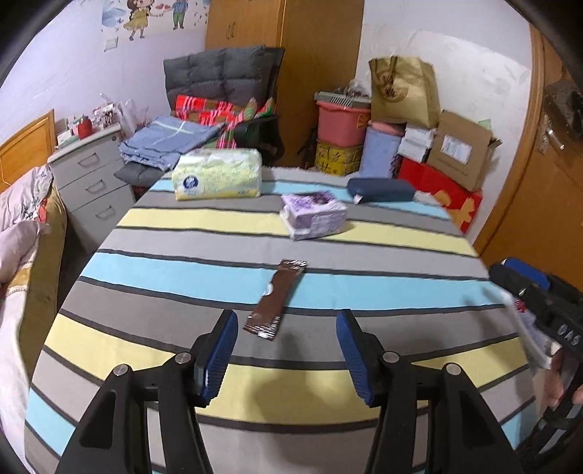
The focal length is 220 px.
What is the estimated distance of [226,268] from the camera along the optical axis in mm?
222

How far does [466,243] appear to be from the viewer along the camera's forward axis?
0.305 m

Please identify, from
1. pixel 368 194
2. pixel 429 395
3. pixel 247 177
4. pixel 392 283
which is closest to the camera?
pixel 429 395

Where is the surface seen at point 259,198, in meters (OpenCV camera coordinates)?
(-0.044, -0.085, 0.328)

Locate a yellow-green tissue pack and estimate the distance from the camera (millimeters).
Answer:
(217, 175), 292 millimeters

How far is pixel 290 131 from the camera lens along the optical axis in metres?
0.921

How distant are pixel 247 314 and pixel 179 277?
8.2 centimetres

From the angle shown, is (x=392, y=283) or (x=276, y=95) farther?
(x=276, y=95)

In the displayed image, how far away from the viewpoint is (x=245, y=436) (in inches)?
4.44

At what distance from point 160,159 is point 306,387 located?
62.3cm

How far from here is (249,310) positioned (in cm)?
19.0

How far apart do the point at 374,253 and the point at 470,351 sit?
167mm

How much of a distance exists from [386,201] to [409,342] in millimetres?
264

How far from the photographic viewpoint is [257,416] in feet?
0.411

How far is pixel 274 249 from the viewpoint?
0.819ft

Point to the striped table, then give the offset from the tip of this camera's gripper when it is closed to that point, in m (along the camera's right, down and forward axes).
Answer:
[364,284], offset (0.079, -0.004, 0.093)

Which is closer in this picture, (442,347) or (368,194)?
(442,347)

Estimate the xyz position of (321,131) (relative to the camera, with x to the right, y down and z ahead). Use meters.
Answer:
(0.153, -0.595, 0.955)

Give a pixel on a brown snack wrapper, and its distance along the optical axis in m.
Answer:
(279, 297), 0.192 m

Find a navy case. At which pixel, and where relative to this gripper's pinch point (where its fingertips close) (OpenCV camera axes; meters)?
(381,190), offset (0.158, -0.147, 0.220)

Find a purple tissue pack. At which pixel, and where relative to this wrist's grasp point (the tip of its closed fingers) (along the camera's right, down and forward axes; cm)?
(313,215), offset (2.8, -7.9, 11.6)

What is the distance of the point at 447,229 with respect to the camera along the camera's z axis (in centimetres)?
32.7
